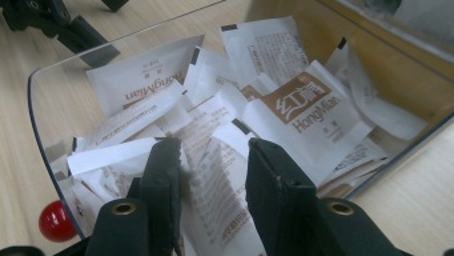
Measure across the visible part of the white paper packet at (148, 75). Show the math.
Physical span ≈ 5.5 cm
Edge pixels: (97, 94), (188, 62)
Span in the image = √((188 - 97)² + (94 - 62)²) = 96 px
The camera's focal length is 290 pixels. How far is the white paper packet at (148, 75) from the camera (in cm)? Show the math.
Depth = focal length × physical span / span in the image = 290 × 5.5 / 96 = 16.6 cm
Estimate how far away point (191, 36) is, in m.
0.16
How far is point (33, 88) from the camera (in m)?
0.13
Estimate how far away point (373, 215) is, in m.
0.18
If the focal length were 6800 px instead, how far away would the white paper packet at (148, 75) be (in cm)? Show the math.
Depth = focal length × physical span / span in the image = 6800 × 5.5 / 96 = 389.6 cm
